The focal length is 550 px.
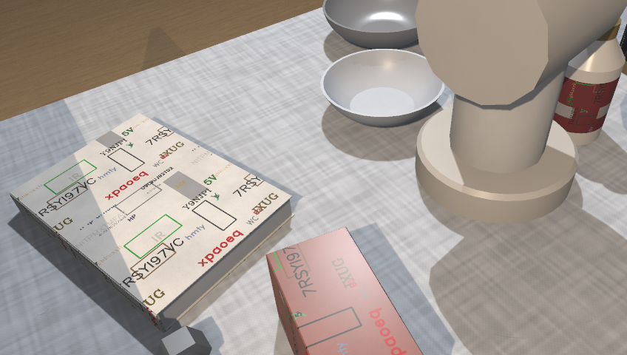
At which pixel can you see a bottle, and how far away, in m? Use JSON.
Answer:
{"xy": [590, 88], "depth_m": 0.490}

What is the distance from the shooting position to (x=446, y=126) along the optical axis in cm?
51.4

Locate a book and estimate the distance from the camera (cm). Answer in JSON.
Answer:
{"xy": [154, 215], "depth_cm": 47.2}

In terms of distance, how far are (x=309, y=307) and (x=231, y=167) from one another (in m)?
0.214

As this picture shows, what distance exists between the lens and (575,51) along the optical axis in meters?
0.381

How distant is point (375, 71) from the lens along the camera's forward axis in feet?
2.062

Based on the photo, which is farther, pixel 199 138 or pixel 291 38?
pixel 291 38

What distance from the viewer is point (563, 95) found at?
508 millimetres

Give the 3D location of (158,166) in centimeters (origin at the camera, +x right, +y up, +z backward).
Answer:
(-14.8, 1.1, -52.1)

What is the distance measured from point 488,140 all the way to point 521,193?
0.050 meters

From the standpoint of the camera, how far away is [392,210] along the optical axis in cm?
48.8

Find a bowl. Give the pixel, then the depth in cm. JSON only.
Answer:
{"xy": [381, 86], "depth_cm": 62.6}

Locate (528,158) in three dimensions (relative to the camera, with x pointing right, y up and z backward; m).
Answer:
(0.179, 0.016, -0.455)

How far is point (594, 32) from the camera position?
38.6cm

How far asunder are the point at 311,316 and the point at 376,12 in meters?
0.536

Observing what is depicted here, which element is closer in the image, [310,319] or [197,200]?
[310,319]

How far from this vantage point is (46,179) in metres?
0.519

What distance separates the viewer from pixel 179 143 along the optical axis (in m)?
0.545

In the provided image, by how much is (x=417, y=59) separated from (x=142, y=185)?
325mm

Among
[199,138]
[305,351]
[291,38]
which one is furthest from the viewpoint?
[291,38]
